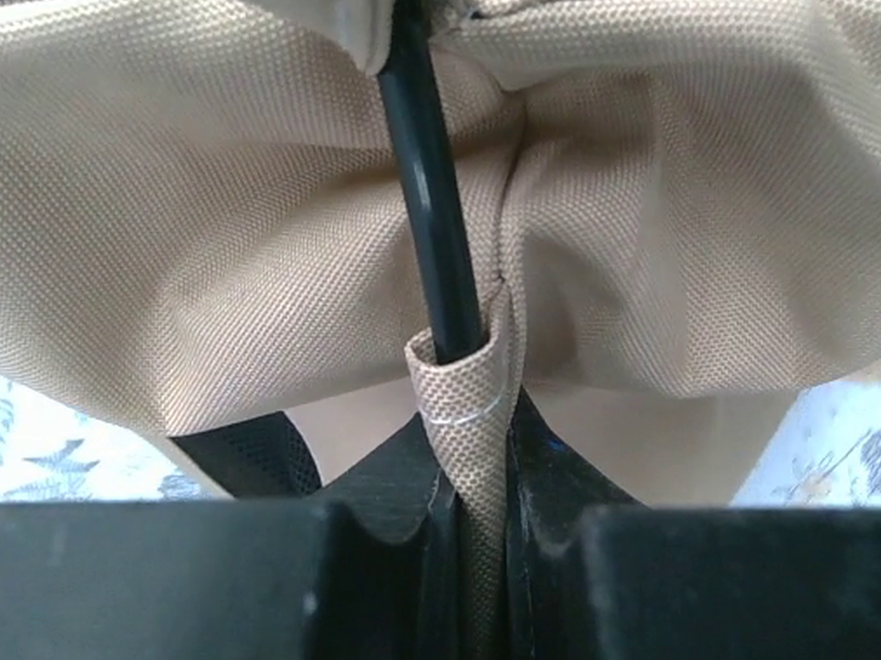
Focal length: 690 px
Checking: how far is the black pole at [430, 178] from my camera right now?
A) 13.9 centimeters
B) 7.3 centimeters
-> B
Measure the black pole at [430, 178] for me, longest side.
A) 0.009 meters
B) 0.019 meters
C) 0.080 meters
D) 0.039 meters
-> D
